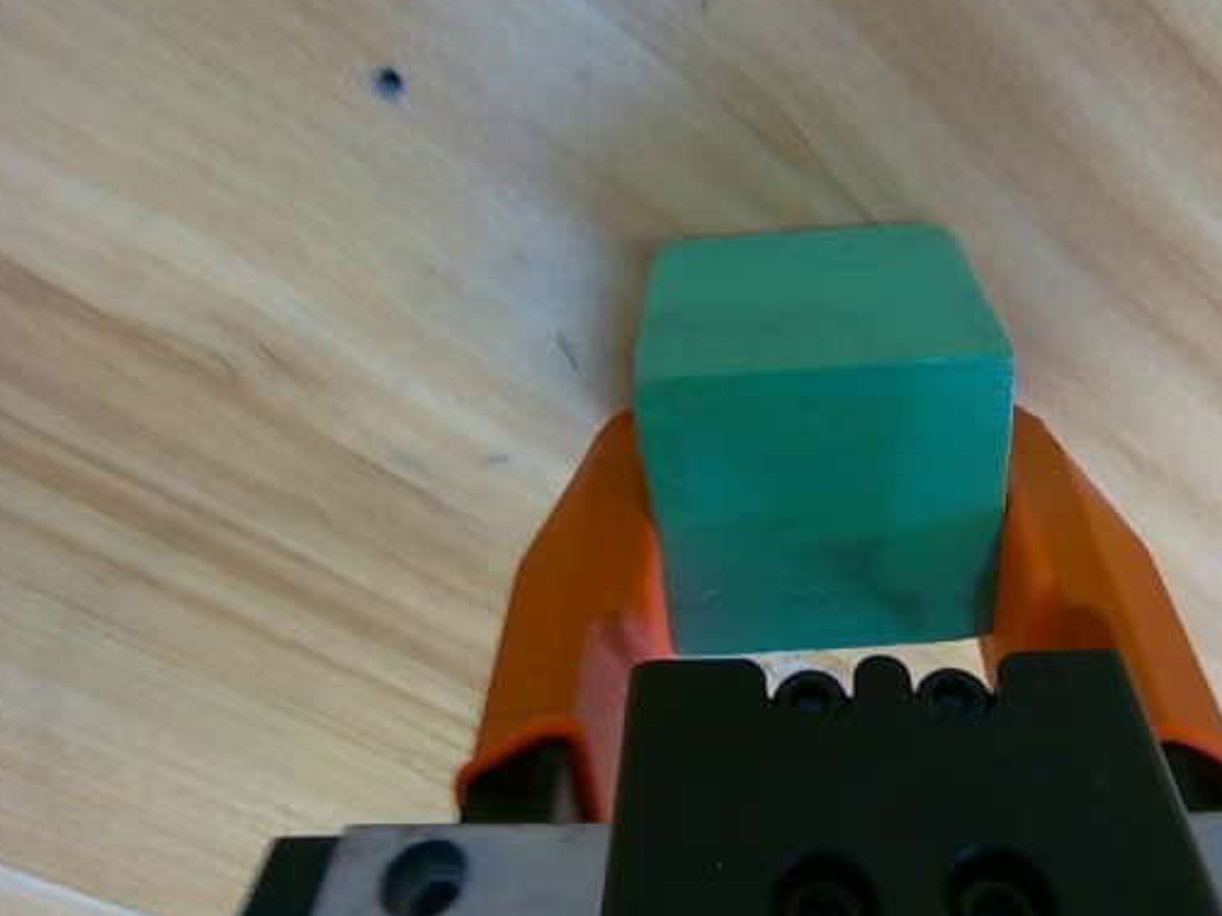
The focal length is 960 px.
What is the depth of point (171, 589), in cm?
16.4
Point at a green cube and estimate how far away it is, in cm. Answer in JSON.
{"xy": [822, 431], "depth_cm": 10.1}
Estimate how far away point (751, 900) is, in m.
0.061
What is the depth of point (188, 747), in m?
0.183
